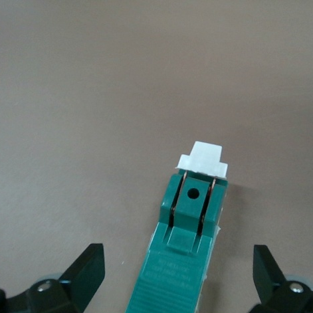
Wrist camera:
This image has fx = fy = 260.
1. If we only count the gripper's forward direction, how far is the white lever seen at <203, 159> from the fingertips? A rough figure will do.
4 centimetres.
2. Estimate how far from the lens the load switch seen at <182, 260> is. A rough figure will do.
18 centimetres.
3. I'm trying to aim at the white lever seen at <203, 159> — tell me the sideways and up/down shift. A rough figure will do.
Right 2 centimetres, up 6 centimetres.
